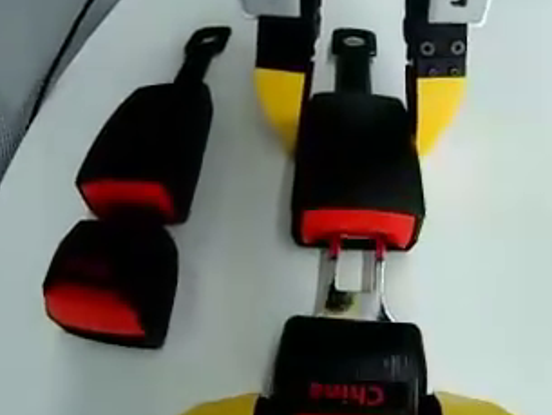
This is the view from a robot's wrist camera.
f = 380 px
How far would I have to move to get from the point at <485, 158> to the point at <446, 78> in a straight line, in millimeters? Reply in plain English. Straight-line distance, the point at <485, 158> to the point at <446, 78>: 62mm.
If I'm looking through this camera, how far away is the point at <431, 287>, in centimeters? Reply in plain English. From where the picture was taken, the point at <431, 287> is about 14.5cm away.
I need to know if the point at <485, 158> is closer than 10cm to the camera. No.
